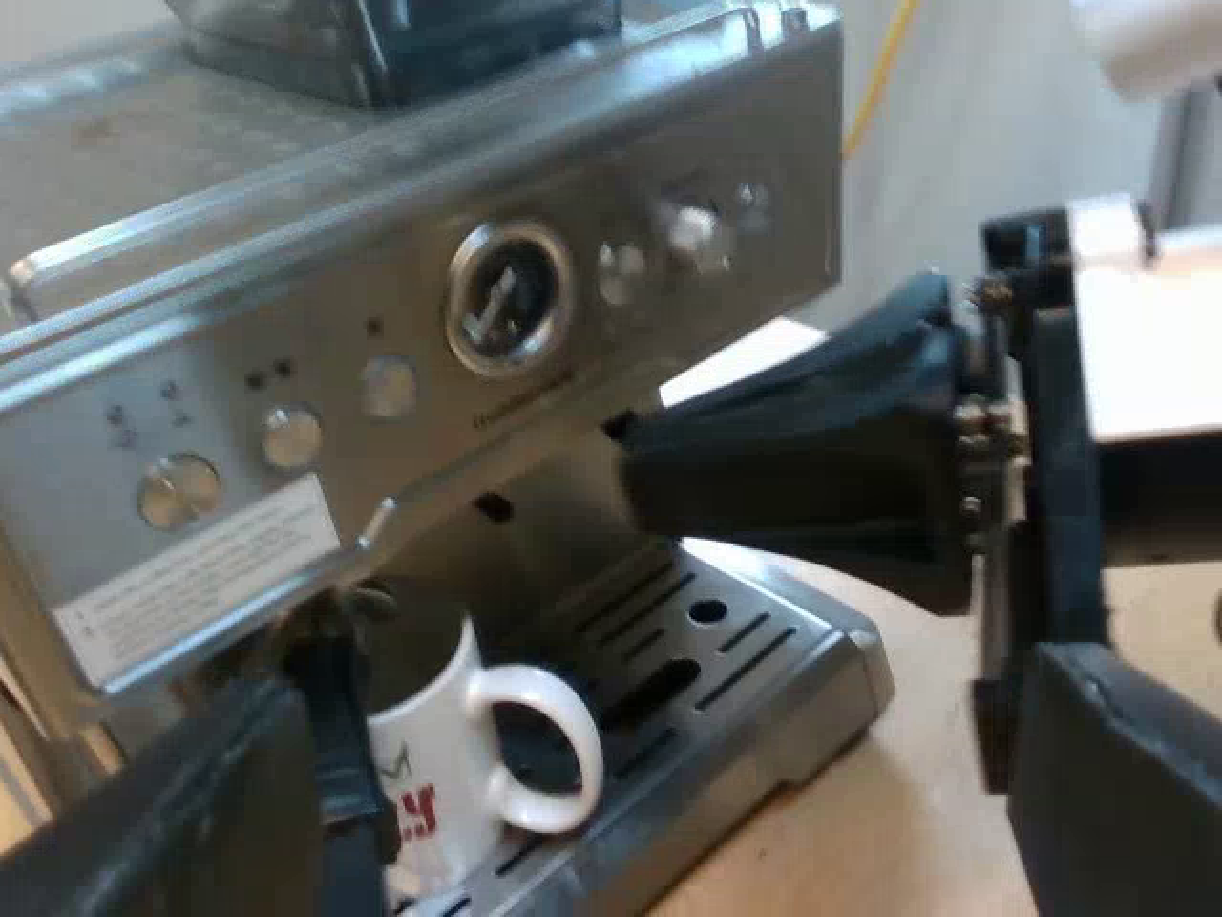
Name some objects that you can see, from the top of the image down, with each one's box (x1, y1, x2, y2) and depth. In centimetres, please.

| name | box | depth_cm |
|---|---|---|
| silver espresso machine | [0, 0, 894, 917] | 27.9 |
| white mug | [353, 586, 603, 898] | 39.3 |

